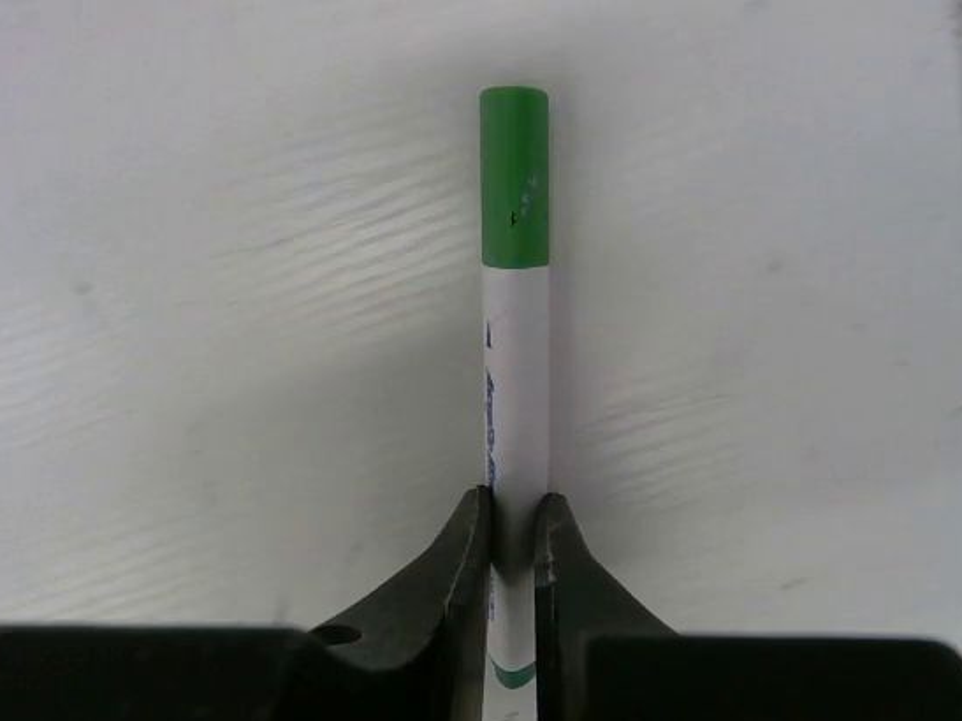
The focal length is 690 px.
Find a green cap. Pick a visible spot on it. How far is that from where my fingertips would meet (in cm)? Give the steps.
Where the fingertips would meet: pixel (518, 509), depth ≈ 14.9 cm
Green cap: pixel (514, 113), depth ≈ 11.6 cm
Forward = object depth - fingertip depth = 11.6 - 14.9 = -3.3 cm
Right of the fingertips ≈ 0.1 cm
Down from the fingertips ≈ -7.1 cm
Distance = sqrt(forward^2 + right^2 + down^2) = sqrt((-3.3)^2 + 0.1^2 + (-7.1)^2) = 7.8 cm
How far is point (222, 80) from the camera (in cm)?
12.2
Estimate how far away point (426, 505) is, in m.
0.151
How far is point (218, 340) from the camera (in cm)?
13.7
